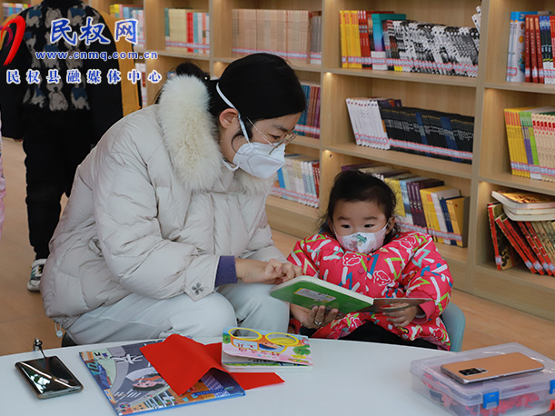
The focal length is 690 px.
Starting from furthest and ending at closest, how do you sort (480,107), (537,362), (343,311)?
(480,107) > (343,311) > (537,362)

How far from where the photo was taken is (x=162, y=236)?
1.82 m

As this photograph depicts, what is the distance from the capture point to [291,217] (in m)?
3.97

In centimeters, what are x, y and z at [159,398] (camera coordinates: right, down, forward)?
(-20, 33, 120)

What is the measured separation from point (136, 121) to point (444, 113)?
195 cm

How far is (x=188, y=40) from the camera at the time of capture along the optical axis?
4.80 m

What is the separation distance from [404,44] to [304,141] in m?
0.85

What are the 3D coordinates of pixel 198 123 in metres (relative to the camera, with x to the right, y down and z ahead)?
(-0.20, -0.21, 1.75)

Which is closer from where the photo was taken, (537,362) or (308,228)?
(537,362)

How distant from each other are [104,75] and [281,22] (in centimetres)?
135

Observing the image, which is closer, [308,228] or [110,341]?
[110,341]

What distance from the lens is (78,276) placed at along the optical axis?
1.84 m

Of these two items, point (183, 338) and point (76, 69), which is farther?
point (76, 69)

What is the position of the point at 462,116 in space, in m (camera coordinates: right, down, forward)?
(0.86, -0.42, 3.21)

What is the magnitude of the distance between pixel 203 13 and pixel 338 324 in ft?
10.5

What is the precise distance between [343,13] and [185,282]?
2300mm

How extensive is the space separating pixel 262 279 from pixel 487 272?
155 cm

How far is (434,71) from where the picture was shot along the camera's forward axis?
329 centimetres

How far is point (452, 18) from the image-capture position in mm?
3360

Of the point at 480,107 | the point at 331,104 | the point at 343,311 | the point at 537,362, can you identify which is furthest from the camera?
the point at 331,104

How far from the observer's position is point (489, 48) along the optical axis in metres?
2.86

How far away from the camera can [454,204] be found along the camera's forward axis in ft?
10.6

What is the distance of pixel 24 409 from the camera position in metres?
1.15
